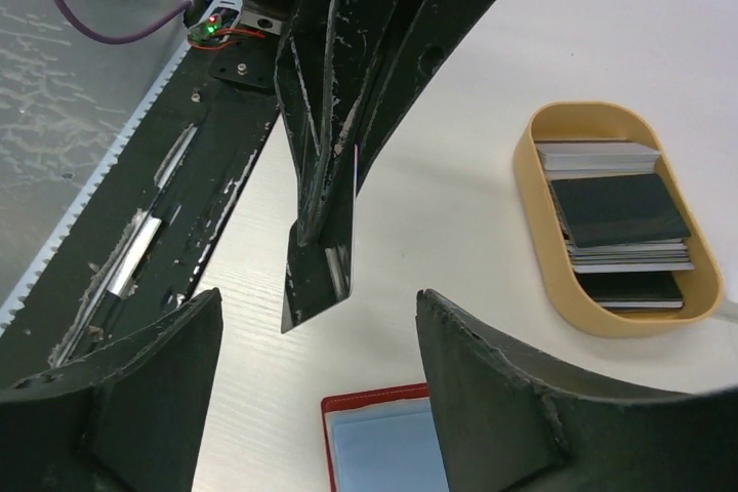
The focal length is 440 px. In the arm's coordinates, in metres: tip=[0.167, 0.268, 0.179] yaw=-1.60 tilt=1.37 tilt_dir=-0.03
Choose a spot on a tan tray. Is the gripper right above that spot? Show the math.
Tan tray: at (565, 120)
Where the gripper would land: (314, 388)
Gap right in the picture ~ 0.207 m
Gap up in the picture ~ 0.212 m
Picture right, in the arm's axes = (cos(yaw), sin(yaw)) = (cos(-1.60), sin(-1.60)) = (-0.029, -1.000)
Picture up, in the arm's axes = (-sin(yaw), cos(yaw)) = (1.000, -0.029)
Move = gap right * picture right + gap up * picture up = 0.207 * (-0.029, -1.000) + 0.212 * (1.000, -0.029) = (0.206, -0.213) m
Target = tip + move = (0.167, 0.268) + (0.206, -0.213) = (0.373, 0.055) m
Distance to move = sqrt(0.206**2 + (-0.213)**2) = 0.296 m
Lined up (within 0.02 m)? 0.296 >= 0.02, so no
